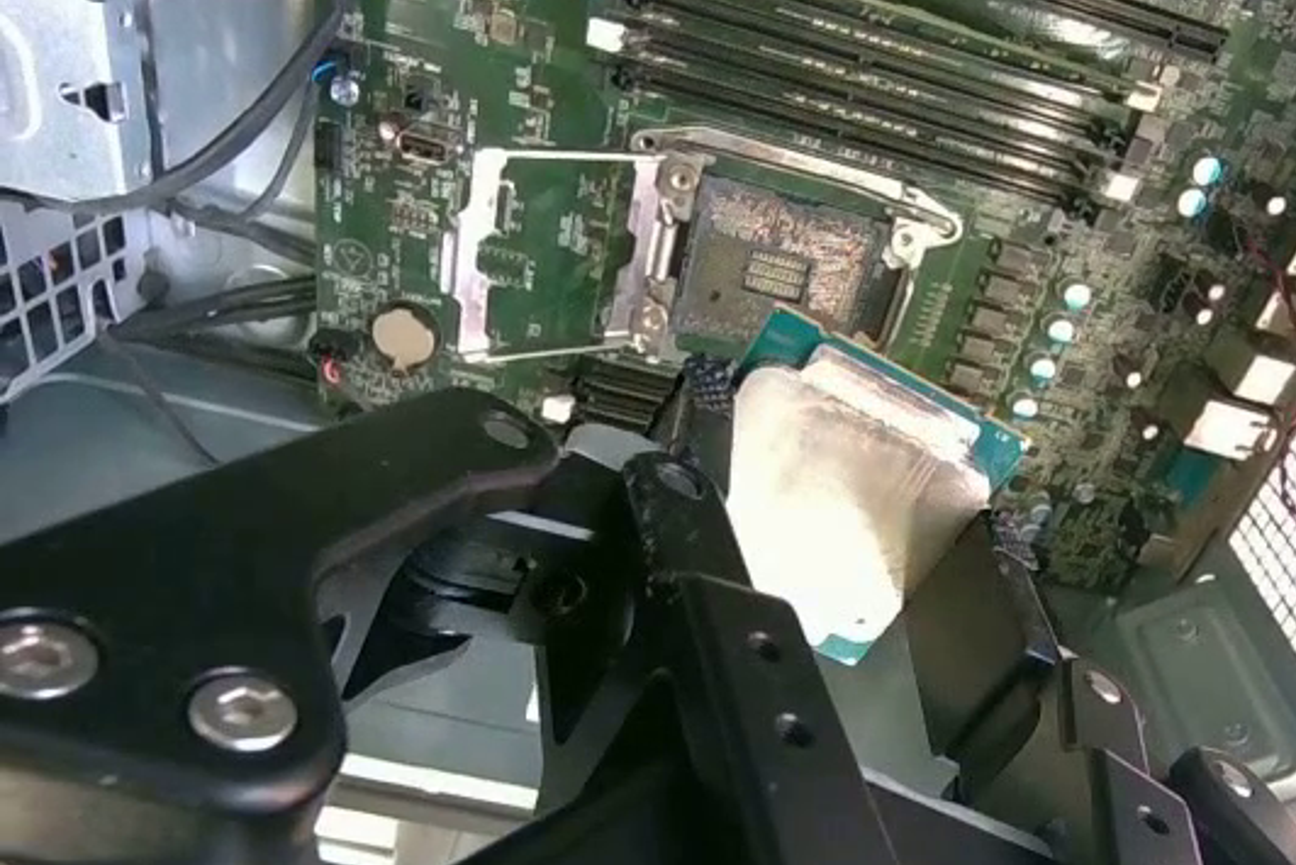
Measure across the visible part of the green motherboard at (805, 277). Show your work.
Physical size ≈ 29.8 cm
Edge pixels: (322, 277), (1265, 277)
Size in the image = 1265 - 322 = 943 px
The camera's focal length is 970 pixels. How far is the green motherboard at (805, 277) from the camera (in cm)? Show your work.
Distance = focal length × physical size / size in the image = 970 × 29.8 / 943 = 30.7 cm
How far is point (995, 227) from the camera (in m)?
0.296
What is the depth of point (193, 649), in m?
0.063
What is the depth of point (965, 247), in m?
0.299
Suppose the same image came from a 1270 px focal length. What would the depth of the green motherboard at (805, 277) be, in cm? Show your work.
Distance = focal length × physical size / size in the image = 1270 × 29.8 / 943 = 40.1 cm
